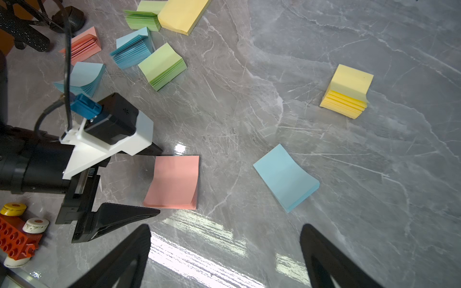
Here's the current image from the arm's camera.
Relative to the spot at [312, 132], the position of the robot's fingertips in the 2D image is lower.
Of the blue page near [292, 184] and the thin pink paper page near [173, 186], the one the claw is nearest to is the blue page.
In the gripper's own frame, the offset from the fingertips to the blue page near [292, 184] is 89 mm right, 60 mm down and 110 mm forward.
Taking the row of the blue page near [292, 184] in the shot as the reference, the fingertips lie below it.
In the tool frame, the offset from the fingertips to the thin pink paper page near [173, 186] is 85 mm left, 89 mm down and 137 mm forward.
